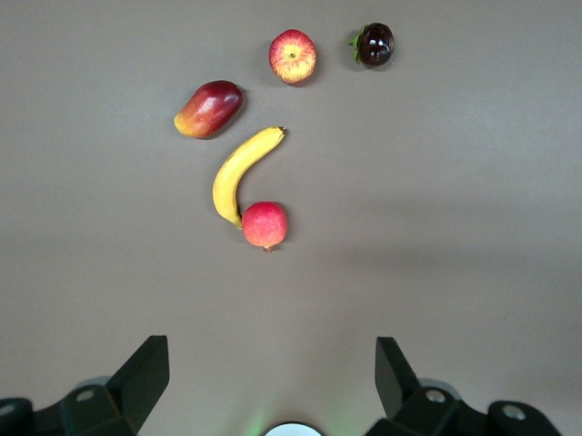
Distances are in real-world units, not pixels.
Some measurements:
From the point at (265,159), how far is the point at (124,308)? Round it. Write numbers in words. Forty-one centimetres
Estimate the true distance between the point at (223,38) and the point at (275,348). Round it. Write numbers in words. Fifty-seven centimetres
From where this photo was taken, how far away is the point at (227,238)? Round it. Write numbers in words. Sixty-five centimetres
